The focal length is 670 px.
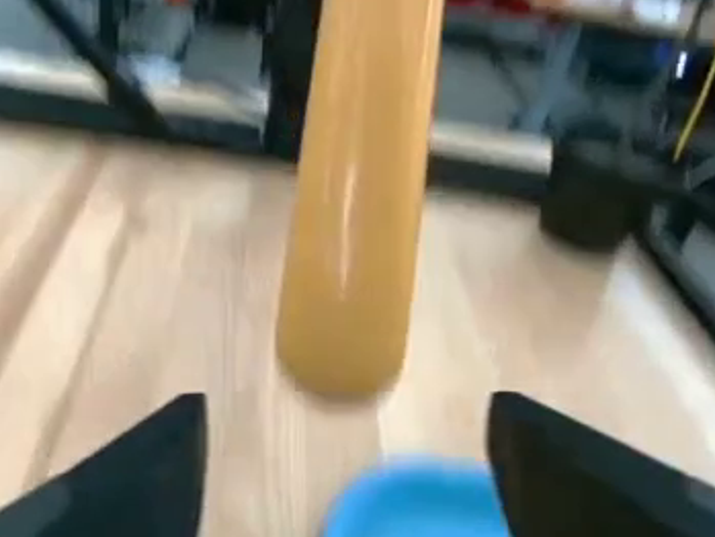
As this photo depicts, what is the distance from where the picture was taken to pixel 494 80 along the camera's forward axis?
3859 millimetres

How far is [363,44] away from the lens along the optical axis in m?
0.102

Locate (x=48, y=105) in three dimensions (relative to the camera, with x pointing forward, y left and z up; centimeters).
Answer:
(63.1, 30.4, 16.1)

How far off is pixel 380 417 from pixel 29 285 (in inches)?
9.94

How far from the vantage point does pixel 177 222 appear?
1.779 feet

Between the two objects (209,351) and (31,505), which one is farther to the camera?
(209,351)

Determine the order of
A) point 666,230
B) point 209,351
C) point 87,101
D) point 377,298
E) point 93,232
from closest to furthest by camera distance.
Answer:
point 377,298
point 209,351
point 93,232
point 87,101
point 666,230

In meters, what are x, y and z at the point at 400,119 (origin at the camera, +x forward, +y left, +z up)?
(0.102, -0.006, 0.022)

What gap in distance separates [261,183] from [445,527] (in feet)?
1.240

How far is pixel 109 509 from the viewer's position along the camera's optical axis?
6.2 cm

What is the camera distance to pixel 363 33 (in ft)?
0.335

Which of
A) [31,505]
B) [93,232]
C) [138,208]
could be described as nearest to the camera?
[31,505]

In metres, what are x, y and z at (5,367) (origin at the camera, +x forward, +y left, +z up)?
(0.368, 0.208, -0.058)

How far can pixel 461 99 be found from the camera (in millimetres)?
3498

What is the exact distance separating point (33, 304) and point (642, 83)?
3.506m

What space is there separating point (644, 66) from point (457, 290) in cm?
323.7

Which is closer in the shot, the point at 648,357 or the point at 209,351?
the point at 209,351

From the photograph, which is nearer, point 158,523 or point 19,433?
point 158,523

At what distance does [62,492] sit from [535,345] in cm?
48.2

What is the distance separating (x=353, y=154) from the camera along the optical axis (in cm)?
10.0

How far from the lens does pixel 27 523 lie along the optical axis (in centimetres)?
5.9

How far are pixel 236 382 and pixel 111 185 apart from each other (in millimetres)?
256

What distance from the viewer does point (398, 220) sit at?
101 mm
